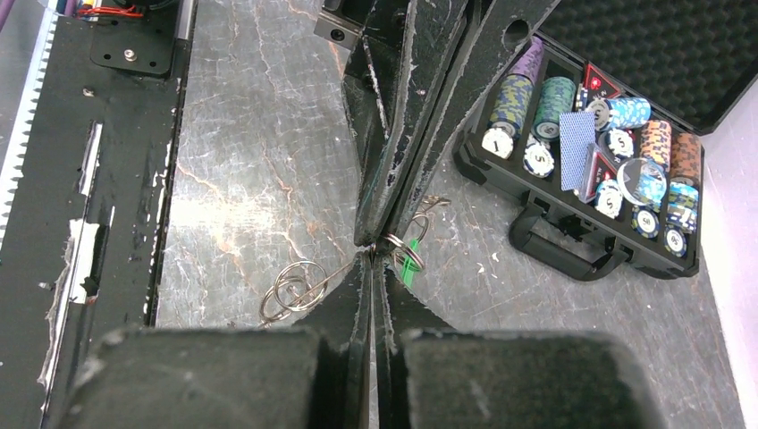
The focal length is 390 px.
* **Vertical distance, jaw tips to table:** 25 cm
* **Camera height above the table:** 39 cm
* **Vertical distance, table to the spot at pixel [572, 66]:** 5 cm
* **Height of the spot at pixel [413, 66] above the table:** 30 cm
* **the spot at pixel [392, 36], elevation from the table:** 27 cm
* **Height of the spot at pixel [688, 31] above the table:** 10 cm
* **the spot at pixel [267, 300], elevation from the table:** 0 cm
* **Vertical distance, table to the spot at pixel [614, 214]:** 5 cm
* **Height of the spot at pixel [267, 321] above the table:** 0 cm
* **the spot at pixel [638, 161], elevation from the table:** 7 cm
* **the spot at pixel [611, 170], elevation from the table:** 6 cm
